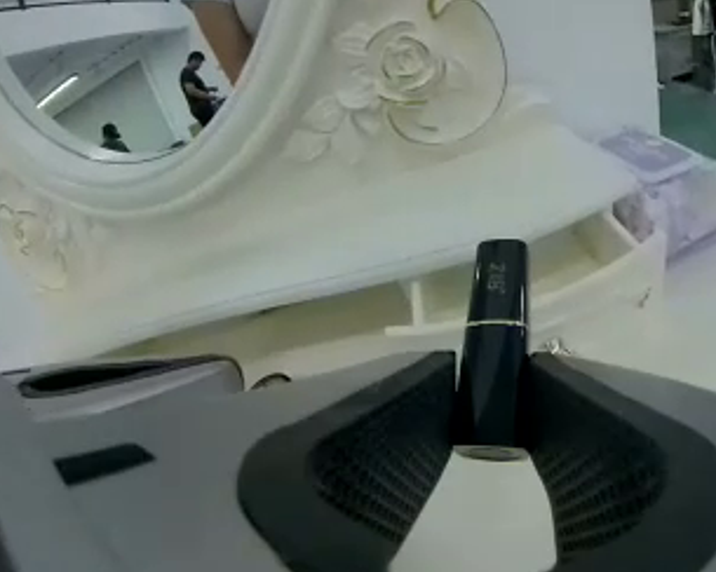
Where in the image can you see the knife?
Not in this picture.
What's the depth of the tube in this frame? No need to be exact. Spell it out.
Eleven centimetres.
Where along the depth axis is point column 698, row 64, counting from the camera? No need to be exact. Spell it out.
One hundred seventy-one centimetres.
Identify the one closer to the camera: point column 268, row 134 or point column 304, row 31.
Point column 304, row 31.
